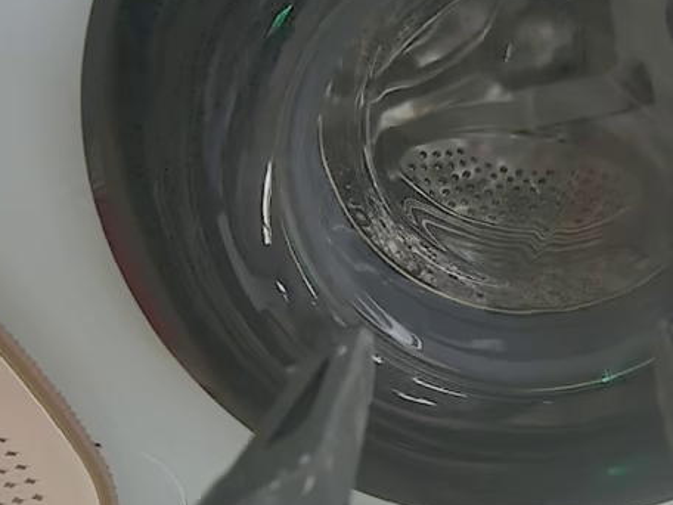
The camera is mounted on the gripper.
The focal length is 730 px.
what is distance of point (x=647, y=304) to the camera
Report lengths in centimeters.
48.6 cm.
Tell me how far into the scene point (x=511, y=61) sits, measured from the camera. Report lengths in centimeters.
46.1 cm.
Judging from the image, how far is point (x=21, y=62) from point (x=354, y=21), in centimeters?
20.3 cm.
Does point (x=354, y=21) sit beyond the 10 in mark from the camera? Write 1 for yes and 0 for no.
1
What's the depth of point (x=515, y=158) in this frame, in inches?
19.4 in.
